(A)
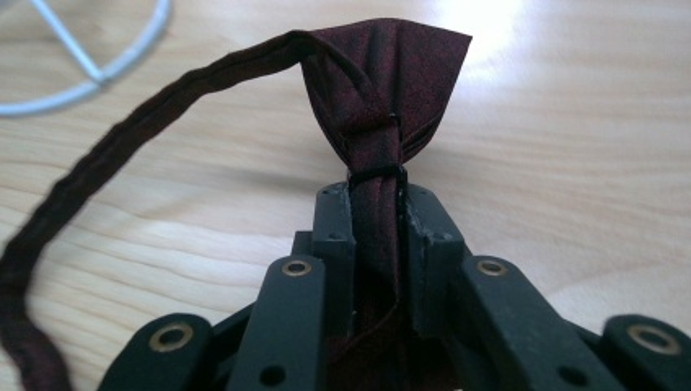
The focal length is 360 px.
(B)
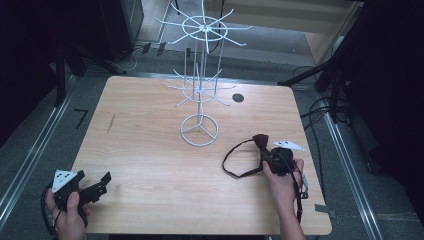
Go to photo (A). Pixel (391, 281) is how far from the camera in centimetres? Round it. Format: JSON {"estimate_cm": 9}
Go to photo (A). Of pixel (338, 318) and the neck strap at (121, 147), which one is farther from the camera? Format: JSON {"estimate": "neck strap at (121, 147)"}
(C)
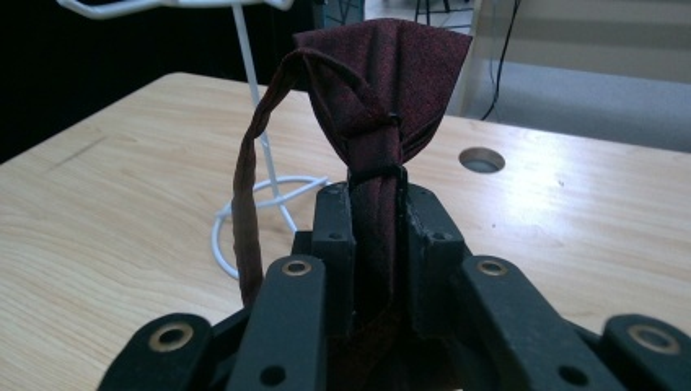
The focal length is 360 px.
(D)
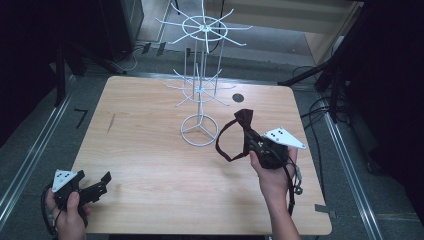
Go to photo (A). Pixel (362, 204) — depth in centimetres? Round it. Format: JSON {"estimate_cm": 9}
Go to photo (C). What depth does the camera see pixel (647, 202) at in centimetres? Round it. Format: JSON {"estimate_cm": 33}
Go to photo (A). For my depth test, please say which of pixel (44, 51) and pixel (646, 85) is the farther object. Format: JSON {"estimate": "pixel (44, 51)"}
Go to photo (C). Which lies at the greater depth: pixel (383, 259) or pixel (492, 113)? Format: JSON {"estimate": "pixel (492, 113)"}
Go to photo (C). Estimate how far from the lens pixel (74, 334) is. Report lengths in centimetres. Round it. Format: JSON {"estimate_cm": 26}
